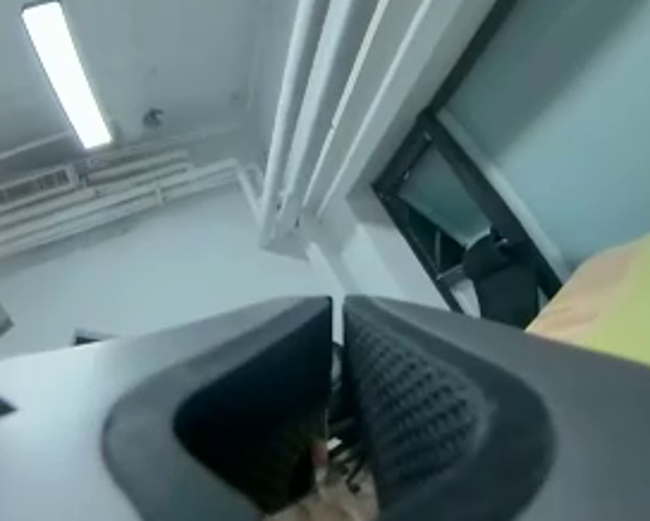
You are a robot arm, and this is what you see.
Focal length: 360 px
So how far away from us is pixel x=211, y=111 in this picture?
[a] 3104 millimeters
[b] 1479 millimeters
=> a
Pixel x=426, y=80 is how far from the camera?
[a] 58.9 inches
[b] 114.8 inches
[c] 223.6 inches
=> a
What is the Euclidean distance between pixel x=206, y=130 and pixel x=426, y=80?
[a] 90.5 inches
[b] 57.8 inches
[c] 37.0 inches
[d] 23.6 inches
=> a
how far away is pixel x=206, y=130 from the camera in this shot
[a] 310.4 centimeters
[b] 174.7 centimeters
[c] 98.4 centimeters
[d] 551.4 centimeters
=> a
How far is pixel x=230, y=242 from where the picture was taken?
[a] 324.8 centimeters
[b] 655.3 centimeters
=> a
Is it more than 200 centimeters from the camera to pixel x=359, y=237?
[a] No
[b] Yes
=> b
